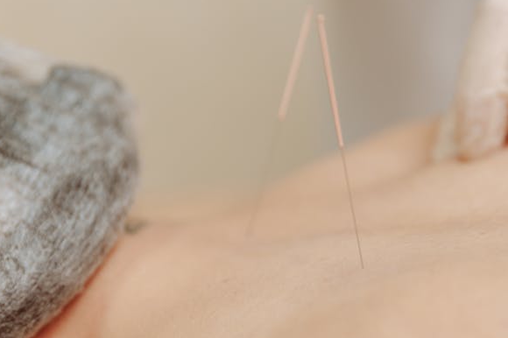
<question>Range to the thin metal needle near 338,126? (in cm) Leave out the unit.</question>
<answer>28.0</answer>
